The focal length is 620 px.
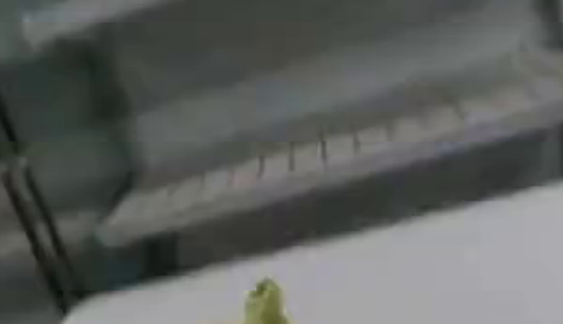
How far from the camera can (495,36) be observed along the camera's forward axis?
1321mm

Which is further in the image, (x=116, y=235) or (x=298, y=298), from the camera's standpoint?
(x=116, y=235)

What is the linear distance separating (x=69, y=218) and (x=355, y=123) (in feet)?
1.833

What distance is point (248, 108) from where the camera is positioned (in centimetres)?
137.1

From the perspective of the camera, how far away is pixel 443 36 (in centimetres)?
132.4

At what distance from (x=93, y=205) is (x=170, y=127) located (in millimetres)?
316

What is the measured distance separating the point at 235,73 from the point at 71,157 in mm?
429

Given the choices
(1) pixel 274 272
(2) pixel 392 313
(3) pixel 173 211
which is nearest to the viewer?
(2) pixel 392 313

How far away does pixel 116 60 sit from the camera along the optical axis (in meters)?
1.348

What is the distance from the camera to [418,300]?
451 millimetres

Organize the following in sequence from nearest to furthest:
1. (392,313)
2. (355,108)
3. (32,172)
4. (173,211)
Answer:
(392,313) → (32,172) → (173,211) → (355,108)

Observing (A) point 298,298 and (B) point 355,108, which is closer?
(A) point 298,298

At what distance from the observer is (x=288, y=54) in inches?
52.74

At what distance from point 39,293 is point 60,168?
0.349 m

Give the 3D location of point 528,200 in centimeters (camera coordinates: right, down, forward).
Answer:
(21.6, 3.5, 55.8)

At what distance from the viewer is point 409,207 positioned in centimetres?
139.3

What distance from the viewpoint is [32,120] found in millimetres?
1380

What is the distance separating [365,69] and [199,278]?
849 mm

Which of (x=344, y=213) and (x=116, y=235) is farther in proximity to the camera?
(x=344, y=213)

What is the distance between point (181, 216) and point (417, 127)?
431 mm

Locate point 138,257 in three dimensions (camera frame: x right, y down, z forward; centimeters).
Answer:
(-34.0, 22.7, 141.4)

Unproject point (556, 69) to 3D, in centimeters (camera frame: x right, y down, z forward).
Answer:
(48.1, -15.8, 114.6)

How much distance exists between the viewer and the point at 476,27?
131.6 cm
